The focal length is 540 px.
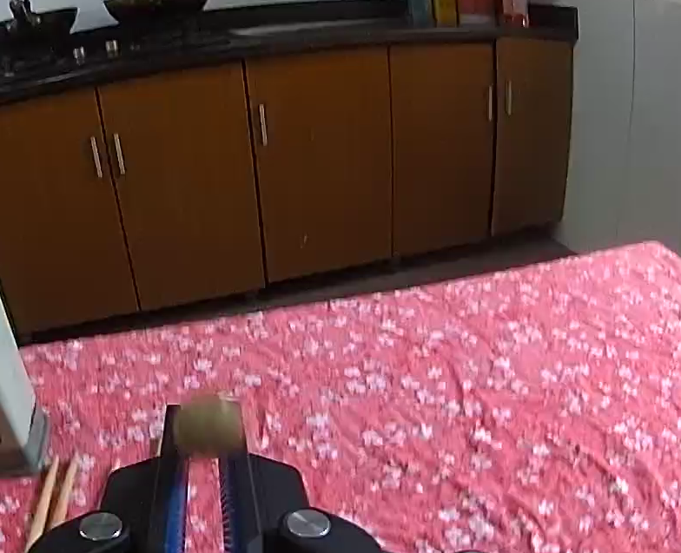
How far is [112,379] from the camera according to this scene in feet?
1.160

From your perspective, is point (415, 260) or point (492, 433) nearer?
point (492, 433)

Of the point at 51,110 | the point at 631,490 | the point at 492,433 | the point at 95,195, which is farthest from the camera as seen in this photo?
the point at 95,195

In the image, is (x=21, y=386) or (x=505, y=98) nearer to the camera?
(x=21, y=386)

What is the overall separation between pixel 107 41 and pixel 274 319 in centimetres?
136.5

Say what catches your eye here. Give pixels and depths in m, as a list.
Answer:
- table (552, 417): 0.330 m

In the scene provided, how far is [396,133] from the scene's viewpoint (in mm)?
1546

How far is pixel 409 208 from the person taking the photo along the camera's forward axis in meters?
1.688

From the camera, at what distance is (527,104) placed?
1677 millimetres

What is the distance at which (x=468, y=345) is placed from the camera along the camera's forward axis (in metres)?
0.401

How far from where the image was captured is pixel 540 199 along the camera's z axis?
1892 millimetres

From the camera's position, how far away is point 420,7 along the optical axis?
5.910ft

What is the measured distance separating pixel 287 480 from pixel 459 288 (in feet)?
1.321

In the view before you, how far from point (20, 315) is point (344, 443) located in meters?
1.379

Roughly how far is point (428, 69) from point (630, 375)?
1.312 meters

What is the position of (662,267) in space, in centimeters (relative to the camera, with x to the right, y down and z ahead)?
(36.4, -1.1, 51.9)

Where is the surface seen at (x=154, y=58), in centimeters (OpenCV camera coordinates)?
(-44.2, -55.3, 120.6)

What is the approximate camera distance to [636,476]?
277 mm
